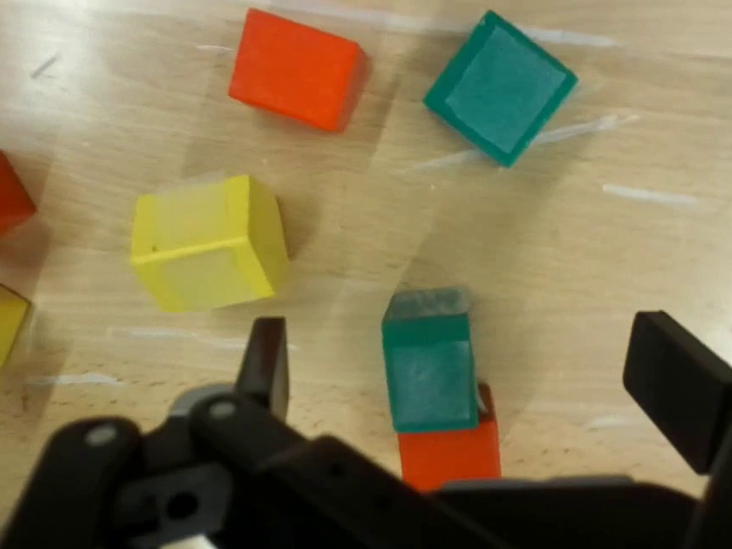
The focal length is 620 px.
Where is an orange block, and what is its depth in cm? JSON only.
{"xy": [296, 70], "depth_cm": 20.3}
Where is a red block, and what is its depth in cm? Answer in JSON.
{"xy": [450, 453], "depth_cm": 20.7}
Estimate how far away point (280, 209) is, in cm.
24.0
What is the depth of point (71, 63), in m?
0.24
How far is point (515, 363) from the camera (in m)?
0.24
